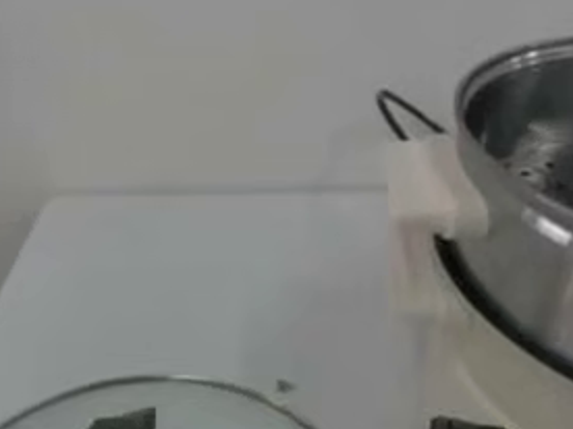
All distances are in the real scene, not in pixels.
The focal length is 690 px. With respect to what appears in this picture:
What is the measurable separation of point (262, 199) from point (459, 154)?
377mm

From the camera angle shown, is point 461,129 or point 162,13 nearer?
point 461,129

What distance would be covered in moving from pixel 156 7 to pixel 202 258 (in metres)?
0.227

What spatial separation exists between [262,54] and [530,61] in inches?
11.10

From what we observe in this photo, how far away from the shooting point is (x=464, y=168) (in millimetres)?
336

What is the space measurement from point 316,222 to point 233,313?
156 mm

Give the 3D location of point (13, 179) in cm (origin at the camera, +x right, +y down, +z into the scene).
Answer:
(-28.1, -3.6, 69.5)

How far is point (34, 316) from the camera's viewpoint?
0.539 metres

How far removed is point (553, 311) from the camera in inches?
11.36

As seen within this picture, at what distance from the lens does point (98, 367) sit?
0.493 m

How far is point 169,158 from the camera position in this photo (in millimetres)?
692

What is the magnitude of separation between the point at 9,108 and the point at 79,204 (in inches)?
4.45

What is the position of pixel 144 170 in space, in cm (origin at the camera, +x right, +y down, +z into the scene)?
(-14.6, -4.4, 69.7)

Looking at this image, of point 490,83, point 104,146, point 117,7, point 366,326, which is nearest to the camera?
point 490,83

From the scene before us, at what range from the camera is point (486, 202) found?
315mm

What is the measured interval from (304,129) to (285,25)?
103 mm

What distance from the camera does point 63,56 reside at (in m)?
0.635

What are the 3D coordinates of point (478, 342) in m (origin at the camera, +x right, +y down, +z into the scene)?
(0.096, 0.065, 0.342)

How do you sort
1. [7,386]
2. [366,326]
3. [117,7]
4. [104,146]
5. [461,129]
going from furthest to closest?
[104,146] > [117,7] > [366,326] > [7,386] > [461,129]

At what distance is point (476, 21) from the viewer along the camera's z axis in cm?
63.5

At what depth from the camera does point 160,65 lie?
0.643m

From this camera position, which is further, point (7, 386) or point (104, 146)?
point (104, 146)

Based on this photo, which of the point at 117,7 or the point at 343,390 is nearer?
the point at 343,390
